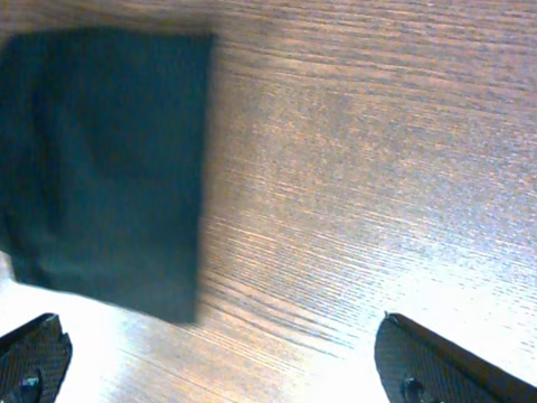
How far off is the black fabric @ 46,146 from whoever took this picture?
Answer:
~29.6 cm.
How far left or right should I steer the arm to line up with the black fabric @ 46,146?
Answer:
Left: 14.4 cm.
